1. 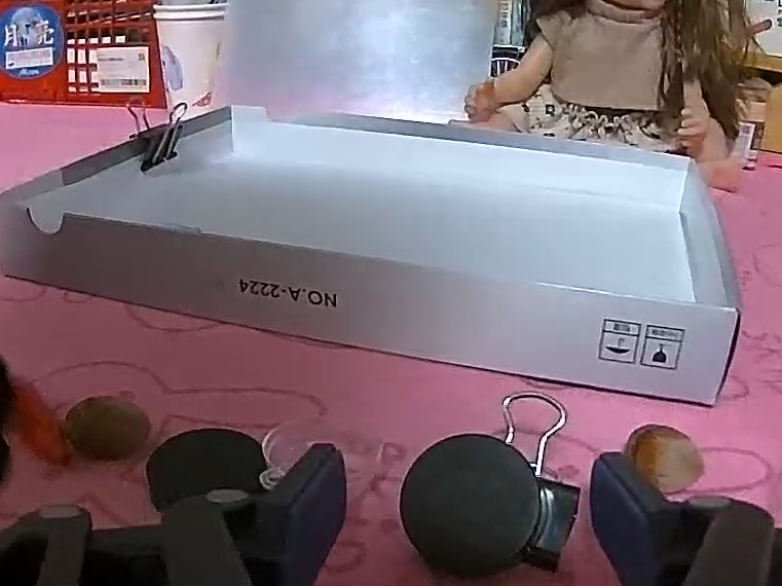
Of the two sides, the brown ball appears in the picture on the left.
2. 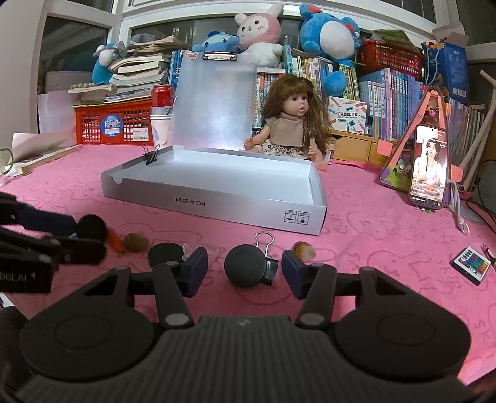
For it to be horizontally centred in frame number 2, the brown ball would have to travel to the right.
